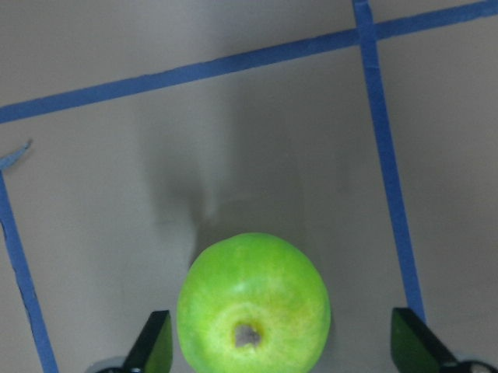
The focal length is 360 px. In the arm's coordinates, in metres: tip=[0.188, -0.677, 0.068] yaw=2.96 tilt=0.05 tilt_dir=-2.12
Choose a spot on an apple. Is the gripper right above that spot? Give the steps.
Apple: at (253, 311)
Going straight down, the gripper lands at: (278, 315)
Error right in the picture ≈ -0.012 m
Error up in the picture ≈ 0.002 m
Picture right, in the arm's axes = (cos(yaw), sin(yaw)) = (cos(2.96), sin(2.96)) = (-0.984, 0.181)
Picture up, in the arm's axes = (-sin(yaw), cos(yaw)) = (-0.181, -0.984)
Move = error right · picture right + error up · picture up = -0.012 · (-0.984, 0.181) + 0.002 · (-0.181, -0.984) = (0.011, -0.004) m
Target = tip + move = (0.188, -0.677) + (0.011, -0.004) = (0.199, -0.681) m
Length of the move = √(0.011² + (-0.004)²) = 0.012 m
Lined up (within 0.02 m)? 0.012 < 0.02, so yes
